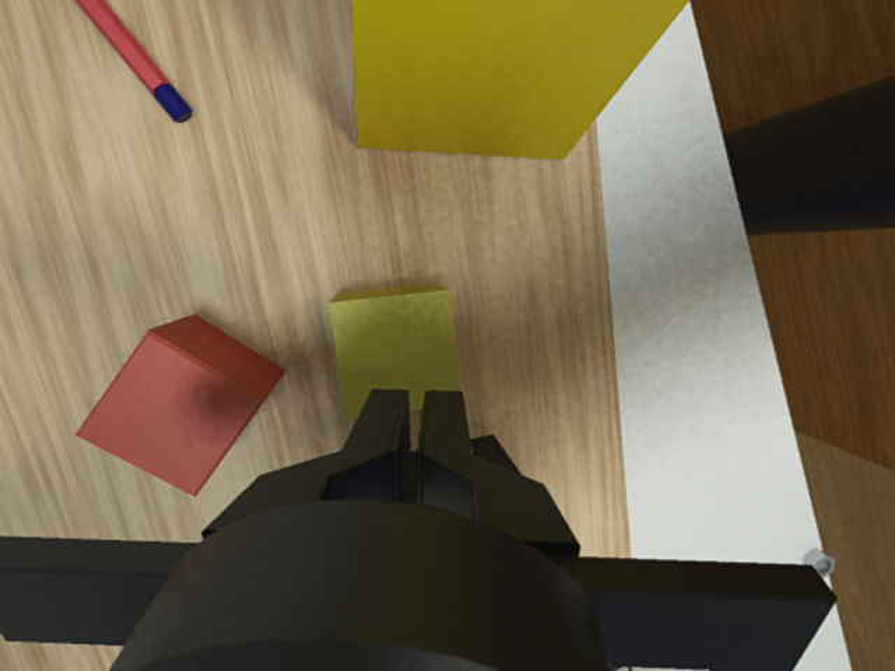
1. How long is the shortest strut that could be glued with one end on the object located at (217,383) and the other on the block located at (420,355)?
1.0 inches.
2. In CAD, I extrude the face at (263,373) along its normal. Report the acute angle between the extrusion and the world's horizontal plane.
0°.
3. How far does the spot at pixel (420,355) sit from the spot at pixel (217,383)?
2.6 inches.
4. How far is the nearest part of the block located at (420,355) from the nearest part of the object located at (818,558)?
9.4 inches.
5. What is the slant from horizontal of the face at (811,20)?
90°.
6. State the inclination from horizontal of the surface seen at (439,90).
71°.
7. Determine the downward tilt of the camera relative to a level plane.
76°.
